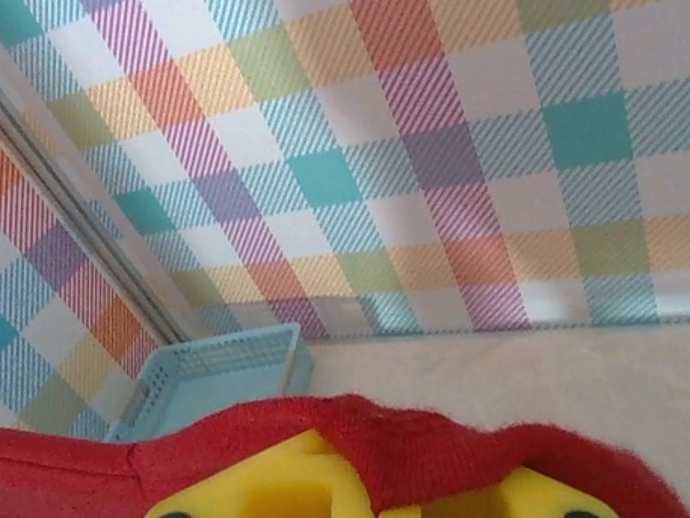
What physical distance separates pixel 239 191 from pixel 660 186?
570 mm

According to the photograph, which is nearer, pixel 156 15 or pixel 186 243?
pixel 156 15

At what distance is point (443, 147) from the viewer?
2.395 feet

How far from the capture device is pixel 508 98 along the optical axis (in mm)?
661

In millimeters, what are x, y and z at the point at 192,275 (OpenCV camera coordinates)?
(-270, 28, 1066)

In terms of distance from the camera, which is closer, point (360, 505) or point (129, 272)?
point (360, 505)

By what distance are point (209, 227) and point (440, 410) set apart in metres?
0.457

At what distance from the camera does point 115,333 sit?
3.585 feet

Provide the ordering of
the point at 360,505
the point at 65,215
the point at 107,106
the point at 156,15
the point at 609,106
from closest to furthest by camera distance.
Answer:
the point at 360,505 < the point at 609,106 < the point at 156,15 < the point at 107,106 < the point at 65,215

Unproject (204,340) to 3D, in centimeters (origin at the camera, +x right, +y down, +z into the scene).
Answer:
(-23.7, 13.7, 102.2)

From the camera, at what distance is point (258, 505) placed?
0.073 m

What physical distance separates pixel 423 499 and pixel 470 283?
0.816 m

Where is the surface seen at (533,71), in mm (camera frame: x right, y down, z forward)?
(207, -205, 630)

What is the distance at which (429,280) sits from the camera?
890 millimetres

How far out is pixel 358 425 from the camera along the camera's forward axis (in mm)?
87

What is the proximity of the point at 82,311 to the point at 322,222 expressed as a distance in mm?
466

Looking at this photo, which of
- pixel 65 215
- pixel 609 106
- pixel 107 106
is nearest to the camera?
pixel 609 106

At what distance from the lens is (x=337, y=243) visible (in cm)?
90.1

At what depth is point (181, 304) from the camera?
3.721 ft

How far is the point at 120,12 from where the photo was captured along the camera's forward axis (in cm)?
74.3

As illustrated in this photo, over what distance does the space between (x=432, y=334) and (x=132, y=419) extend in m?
0.509

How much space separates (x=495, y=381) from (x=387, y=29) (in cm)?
48.7
